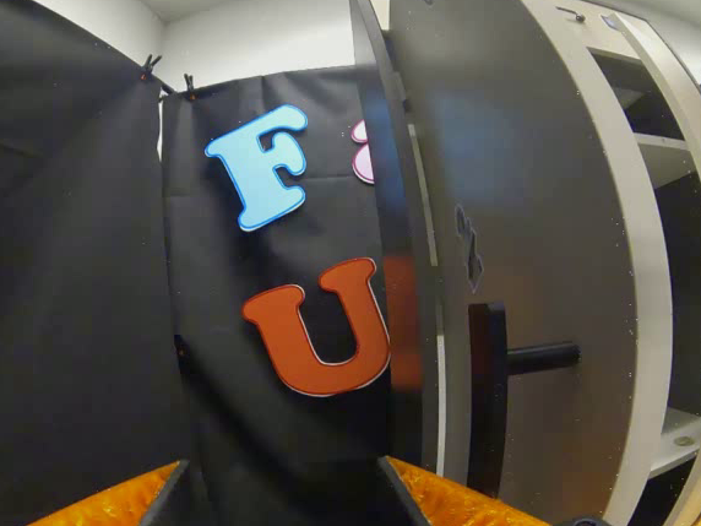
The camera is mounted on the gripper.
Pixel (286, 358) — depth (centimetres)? around 93.3 cm
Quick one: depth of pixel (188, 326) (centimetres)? around 88.2 cm
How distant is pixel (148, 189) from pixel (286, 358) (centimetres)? around 56.4 cm
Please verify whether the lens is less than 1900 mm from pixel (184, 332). yes
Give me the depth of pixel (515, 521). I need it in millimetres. around 84 mm
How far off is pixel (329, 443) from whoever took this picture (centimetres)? around 92.5 cm
